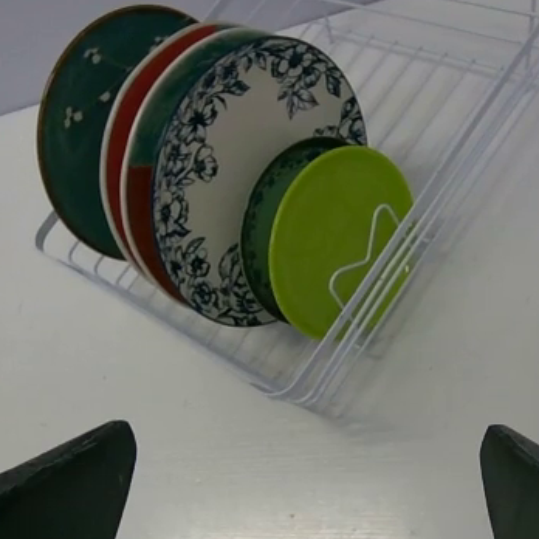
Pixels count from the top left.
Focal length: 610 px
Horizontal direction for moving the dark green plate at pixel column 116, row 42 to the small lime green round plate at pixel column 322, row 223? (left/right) right
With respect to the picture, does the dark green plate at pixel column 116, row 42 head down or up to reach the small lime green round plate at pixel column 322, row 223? down
